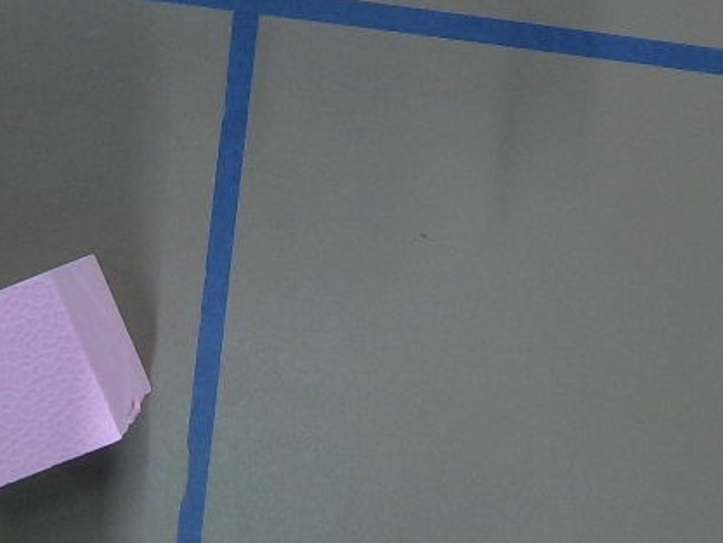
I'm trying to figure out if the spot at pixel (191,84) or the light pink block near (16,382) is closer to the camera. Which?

Looks like the light pink block near (16,382).

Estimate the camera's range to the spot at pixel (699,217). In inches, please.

Approximately 13.4 in.

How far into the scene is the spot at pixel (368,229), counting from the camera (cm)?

Its depth is about 32.7 cm.

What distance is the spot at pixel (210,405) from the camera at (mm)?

331 mm from the camera.

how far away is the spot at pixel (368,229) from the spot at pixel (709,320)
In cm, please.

It's about 15.1 cm.

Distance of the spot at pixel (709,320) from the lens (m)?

Looks like 0.347 m.

